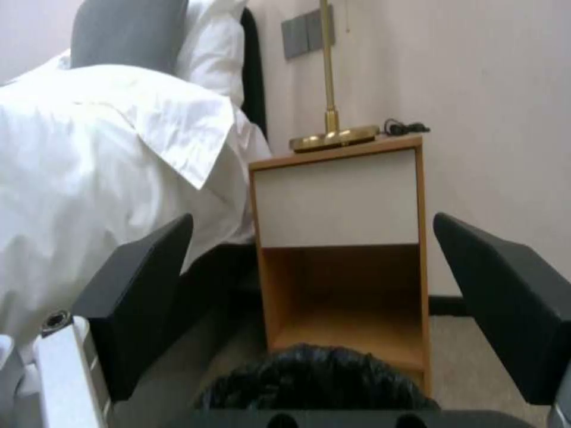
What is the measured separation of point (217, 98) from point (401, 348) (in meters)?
0.58

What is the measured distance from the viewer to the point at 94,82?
1.724 feet

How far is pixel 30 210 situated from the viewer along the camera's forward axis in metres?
0.33

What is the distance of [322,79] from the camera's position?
947 mm

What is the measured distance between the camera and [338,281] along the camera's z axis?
1.01 meters

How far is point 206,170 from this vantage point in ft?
1.49

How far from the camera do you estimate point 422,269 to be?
617mm

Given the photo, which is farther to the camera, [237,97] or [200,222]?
[237,97]

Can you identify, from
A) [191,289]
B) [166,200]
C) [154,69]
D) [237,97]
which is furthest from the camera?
[237,97]

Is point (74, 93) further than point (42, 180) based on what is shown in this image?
Yes

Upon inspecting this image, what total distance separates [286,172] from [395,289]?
1.634ft

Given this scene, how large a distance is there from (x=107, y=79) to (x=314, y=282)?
2.475ft

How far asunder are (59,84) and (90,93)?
0.370 feet

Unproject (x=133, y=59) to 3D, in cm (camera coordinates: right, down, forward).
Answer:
(-37.7, -29.3, 71.3)

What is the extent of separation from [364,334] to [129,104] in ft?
2.15

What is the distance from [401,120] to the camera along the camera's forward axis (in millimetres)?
876

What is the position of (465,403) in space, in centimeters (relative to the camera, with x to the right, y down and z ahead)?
(38.5, 29.9, 62.6)

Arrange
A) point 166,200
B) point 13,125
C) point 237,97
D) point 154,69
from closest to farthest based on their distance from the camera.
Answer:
point 13,125 < point 166,200 < point 154,69 < point 237,97

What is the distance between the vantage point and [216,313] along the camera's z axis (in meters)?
0.91

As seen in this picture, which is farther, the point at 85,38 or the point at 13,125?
the point at 85,38

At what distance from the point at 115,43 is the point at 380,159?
0.68 meters

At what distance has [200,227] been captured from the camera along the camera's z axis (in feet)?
1.87

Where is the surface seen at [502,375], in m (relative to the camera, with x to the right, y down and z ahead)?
(0.503, 0.275, 0.677)
